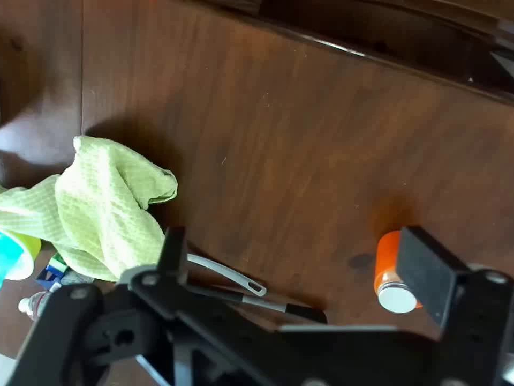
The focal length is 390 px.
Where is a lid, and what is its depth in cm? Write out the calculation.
Position in the image: (397, 298)
Endpoints: (384, 283), (406, 312)
Span in pixels = sqrt((406 - 384)^2 + (312 - 283)^2) = 36 px
Physical span ≈ 5.2 cm
Distance from the camera = focal length * physical span / span in pixels = 390 * 5.2 / 36 = 56.3 cm
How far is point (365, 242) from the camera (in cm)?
59.9
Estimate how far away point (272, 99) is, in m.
0.503
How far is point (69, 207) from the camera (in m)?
0.643
